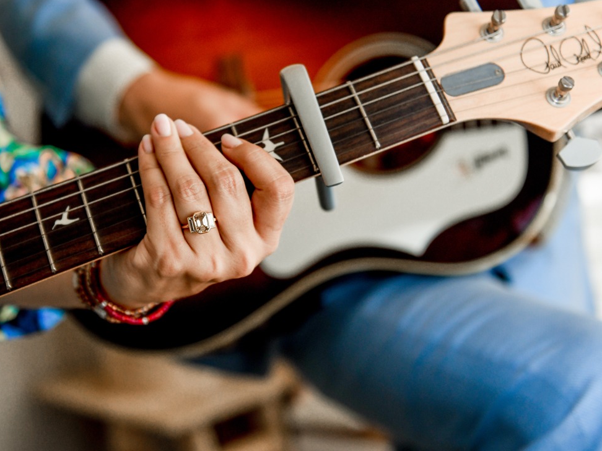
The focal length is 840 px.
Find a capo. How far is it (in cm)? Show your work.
Location: (312, 130)
Endpoints: (293, 64), (333, 206)
Span in the image = sqrt((333 - 293)**2 + (206 - 64)**2) = 148 px
Real span ~ 8.4 cm
Depth = focal length * real span / span in the image = 840 * 8.4 / 148 = 47.7 cm
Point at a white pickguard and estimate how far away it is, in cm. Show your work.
Location: (406, 200)
Endpoints: (261, 264), (527, 150)
Span in the image = sqrt((527 - 261)**2 + (264 - 150)**2) = 289 px
Real span ~ 24.0 cm
Depth = focal length * real span / span in the image = 840 * 24.0 / 289 = 69.8 cm
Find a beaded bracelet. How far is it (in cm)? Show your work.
Location: (103, 303)
Endpoints: (73, 278), (152, 321)
Span in the image = sqrt((152 - 73)**2 + (321 - 278)**2) = 90 px
Real span ~ 5.8 cm
Depth = focal length * real span / span in the image = 840 * 5.8 / 90 = 54.1 cm
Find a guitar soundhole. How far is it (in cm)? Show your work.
Location: (375, 63)
Endpoints: (366, 36), (401, 170)
Span in the image = sqrt((401 - 366)**2 + (170 - 36)**2) = 138 px
Real span ~ 11.4 cm
Depth = focal length * real span / span in the image = 840 * 11.4 / 138 = 69.4 cm
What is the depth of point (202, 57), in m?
0.752
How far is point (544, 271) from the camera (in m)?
0.774
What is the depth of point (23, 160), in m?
0.618
